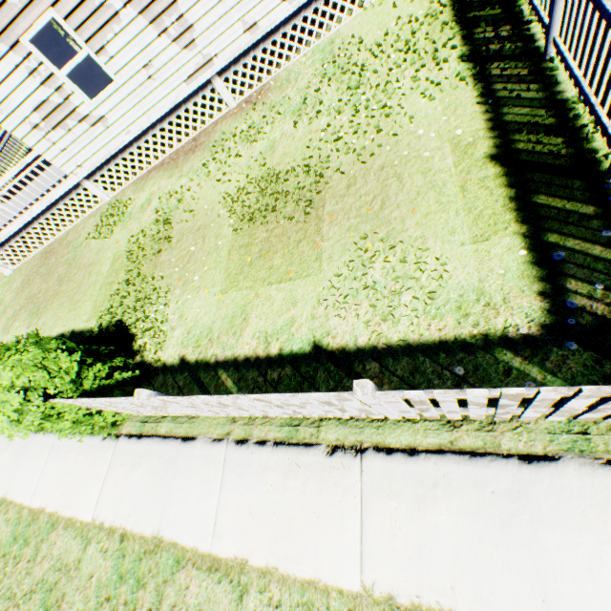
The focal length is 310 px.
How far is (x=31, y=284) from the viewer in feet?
32.0

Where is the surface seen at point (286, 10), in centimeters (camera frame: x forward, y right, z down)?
(720, -44, -694)

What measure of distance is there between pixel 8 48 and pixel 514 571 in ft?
39.2

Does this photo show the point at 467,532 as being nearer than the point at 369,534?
Yes

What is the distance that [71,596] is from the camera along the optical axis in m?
4.02

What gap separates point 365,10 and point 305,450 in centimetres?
1000

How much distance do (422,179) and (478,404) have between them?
11.4 feet

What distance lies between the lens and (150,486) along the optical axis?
166 inches

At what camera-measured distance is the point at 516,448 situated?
2.66m

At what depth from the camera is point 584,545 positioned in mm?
2256

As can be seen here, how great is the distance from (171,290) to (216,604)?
486 centimetres

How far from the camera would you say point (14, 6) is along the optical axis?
20.4ft

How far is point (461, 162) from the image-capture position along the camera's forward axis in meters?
4.34

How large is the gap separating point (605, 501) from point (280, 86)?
376 inches

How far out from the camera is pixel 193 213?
710 centimetres

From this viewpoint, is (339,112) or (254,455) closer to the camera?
(254,455)

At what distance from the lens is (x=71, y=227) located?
33.9 feet

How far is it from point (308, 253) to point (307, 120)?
3598mm

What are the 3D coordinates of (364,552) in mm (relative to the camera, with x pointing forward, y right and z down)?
(2828, 544, 2285)

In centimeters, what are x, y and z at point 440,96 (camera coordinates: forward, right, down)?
(511, 226, -349)

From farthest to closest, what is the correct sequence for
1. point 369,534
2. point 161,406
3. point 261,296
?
point 261,296
point 161,406
point 369,534

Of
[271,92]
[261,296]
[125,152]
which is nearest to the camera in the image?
[261,296]

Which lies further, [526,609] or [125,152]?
[125,152]
